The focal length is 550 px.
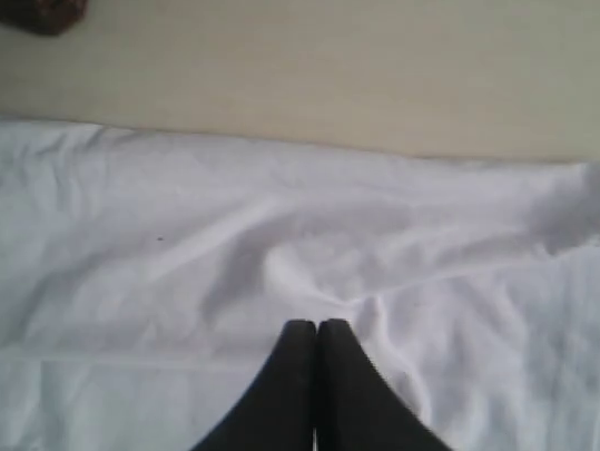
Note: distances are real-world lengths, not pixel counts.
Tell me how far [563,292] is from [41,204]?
29.1cm

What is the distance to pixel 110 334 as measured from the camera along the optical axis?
1.015 ft

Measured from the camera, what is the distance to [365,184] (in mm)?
300

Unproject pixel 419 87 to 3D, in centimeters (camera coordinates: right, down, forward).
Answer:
(6.7, -7.8, 30.7)

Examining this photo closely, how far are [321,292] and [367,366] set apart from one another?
198 millimetres

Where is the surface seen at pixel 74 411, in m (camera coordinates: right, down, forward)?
(-0.123, 0.101, 0.309)

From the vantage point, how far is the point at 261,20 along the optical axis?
13.15 inches

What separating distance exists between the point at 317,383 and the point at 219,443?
1.18 inches

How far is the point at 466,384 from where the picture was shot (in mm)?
273

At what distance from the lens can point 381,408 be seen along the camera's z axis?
3.23 inches

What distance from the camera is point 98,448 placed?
1.006 feet

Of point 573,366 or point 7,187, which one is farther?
point 7,187

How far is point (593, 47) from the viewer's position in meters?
0.291

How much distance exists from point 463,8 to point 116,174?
0.221 metres

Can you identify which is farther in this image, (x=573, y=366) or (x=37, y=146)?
(x=37, y=146)

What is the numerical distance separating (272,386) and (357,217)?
0.701ft

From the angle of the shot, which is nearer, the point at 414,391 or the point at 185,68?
the point at 414,391

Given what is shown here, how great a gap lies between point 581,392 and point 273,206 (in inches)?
7.10

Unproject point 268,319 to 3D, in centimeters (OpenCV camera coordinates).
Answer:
(-1.7, 5.0, 29.5)

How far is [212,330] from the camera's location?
0.302 metres

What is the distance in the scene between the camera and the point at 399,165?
0.300 meters
